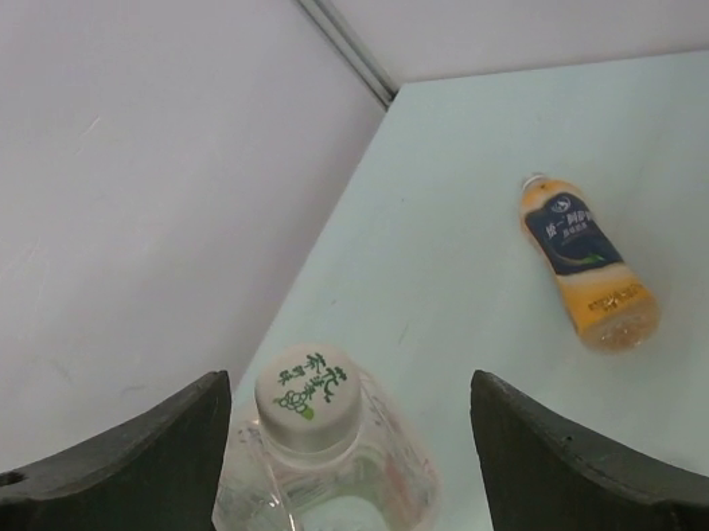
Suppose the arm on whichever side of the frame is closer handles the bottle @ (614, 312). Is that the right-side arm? Yes
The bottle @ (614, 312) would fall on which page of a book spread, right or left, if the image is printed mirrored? Left
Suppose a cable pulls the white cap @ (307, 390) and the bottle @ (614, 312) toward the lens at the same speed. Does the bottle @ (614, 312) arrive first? No
